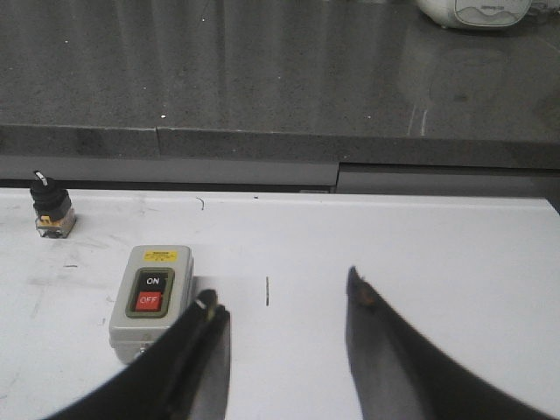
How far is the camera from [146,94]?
1.847 feet

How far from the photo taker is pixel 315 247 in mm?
492

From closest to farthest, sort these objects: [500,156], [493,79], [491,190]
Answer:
[500,156] < [491,190] < [493,79]

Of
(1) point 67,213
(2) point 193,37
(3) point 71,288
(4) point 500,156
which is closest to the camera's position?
(3) point 71,288

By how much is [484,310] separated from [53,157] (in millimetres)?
515

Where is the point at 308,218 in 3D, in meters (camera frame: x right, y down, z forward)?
(0.038, 0.023, 0.531)

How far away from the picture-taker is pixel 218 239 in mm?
494

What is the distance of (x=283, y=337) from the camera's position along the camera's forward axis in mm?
398

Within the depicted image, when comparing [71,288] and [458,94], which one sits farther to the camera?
[458,94]

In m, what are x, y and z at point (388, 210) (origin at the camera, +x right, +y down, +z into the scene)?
(0.142, 0.014, 0.551)

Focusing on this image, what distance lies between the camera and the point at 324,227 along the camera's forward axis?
519mm

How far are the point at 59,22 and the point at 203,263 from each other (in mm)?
578

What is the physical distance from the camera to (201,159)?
0.537 m

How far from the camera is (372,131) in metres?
0.518

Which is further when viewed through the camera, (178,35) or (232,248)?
(178,35)

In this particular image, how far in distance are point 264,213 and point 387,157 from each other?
165mm

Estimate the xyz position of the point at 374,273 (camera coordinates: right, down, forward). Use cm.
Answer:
(10.4, 7.9, 46.5)

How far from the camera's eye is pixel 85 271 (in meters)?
0.446

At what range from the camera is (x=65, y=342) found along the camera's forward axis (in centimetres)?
38.2

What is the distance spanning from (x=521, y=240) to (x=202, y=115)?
0.412 metres

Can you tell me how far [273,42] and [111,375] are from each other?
0.585 metres

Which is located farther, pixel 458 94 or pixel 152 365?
pixel 458 94

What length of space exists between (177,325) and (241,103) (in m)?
0.491
